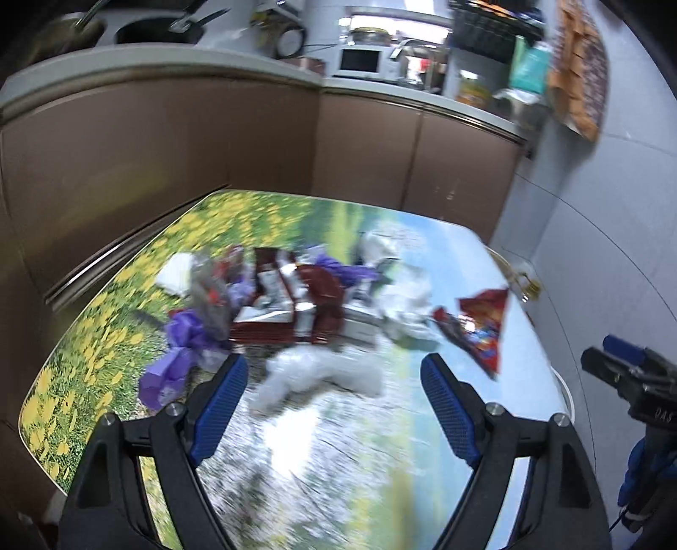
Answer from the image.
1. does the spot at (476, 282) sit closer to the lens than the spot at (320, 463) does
no
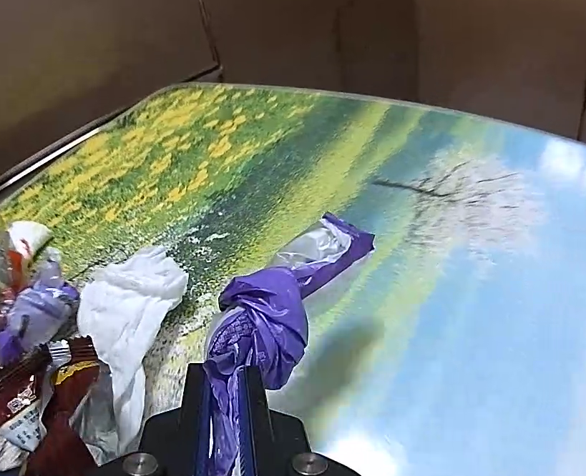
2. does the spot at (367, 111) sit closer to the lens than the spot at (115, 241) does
no
